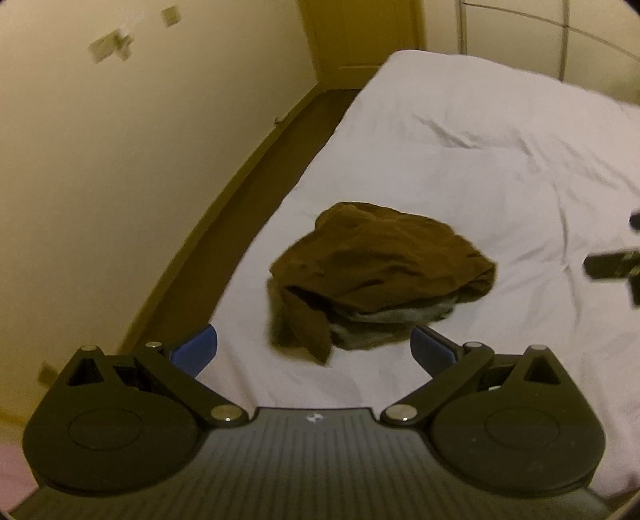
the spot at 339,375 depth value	0.35 meters
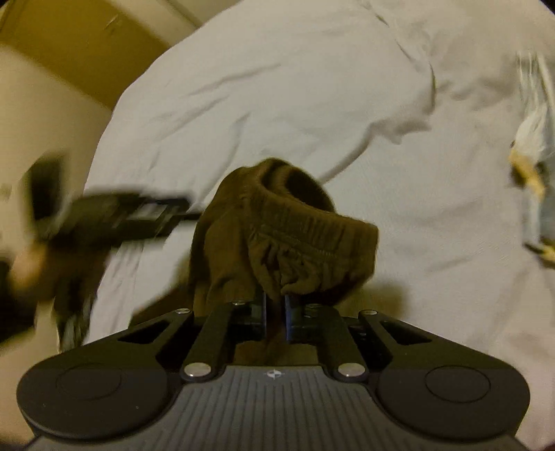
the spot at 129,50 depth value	1.36 meters
